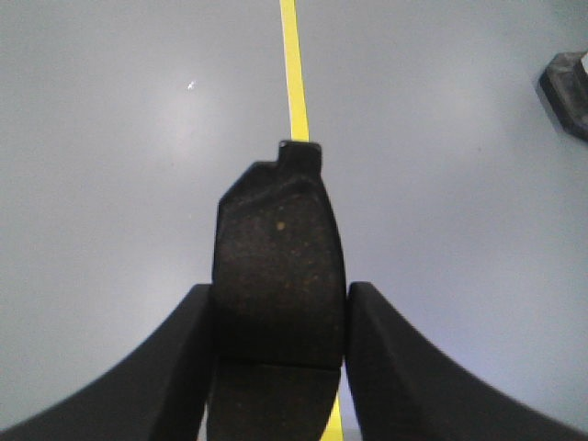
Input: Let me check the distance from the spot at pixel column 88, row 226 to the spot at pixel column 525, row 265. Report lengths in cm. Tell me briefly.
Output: Just about 110.3 cm.
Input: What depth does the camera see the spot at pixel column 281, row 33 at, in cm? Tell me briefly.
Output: That's 155.9 cm.
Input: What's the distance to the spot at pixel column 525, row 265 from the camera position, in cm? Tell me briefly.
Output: It's about 114.4 cm away.
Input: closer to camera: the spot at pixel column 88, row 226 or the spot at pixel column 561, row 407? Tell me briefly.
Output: The spot at pixel column 561, row 407.
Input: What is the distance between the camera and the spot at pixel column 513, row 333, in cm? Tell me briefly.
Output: It's roughly 105.7 cm from the lens.
